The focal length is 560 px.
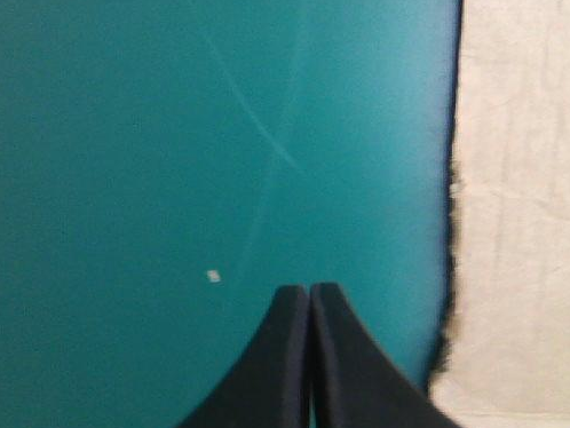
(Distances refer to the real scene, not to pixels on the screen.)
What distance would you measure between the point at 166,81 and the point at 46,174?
0.272 ft

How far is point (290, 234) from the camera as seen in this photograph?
28.6 centimetres

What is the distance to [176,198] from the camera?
11.67 inches

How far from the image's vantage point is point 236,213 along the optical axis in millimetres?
291

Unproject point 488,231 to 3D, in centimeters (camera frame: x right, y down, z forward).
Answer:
(9.6, 0.8, 26.7)

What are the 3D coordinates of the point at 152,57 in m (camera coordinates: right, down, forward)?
(-0.069, -0.081, 0.292)

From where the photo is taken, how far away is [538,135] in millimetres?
258

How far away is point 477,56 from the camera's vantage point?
0.261 metres

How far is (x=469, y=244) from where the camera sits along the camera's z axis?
0.883ft

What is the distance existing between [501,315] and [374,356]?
8.01 inches

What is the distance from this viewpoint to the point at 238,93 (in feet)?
0.934

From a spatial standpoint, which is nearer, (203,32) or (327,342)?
(327,342)

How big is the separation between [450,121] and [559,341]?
0.374 feet

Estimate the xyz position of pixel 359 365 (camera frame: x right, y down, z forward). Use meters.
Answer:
(0.011, 0.022, 0.085)

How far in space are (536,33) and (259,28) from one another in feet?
0.431

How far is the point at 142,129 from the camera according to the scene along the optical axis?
29.7 cm

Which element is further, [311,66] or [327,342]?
[311,66]

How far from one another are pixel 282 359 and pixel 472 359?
211 millimetres

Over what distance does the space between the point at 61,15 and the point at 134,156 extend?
85 millimetres

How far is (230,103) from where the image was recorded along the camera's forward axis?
28.6 centimetres

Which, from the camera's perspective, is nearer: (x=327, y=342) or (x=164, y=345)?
(x=327, y=342)
